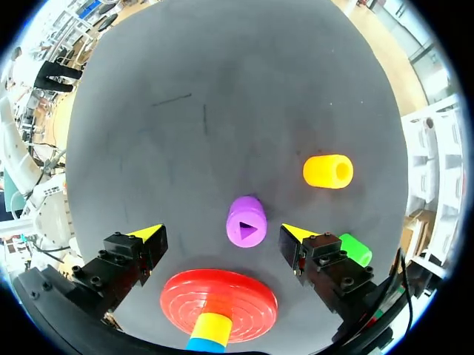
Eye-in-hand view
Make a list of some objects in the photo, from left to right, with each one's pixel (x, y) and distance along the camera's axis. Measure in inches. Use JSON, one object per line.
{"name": "purple cylinder", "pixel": [246, 222], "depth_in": 4.3}
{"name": "yellow cylinder", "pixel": [335, 171], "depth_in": 3.9}

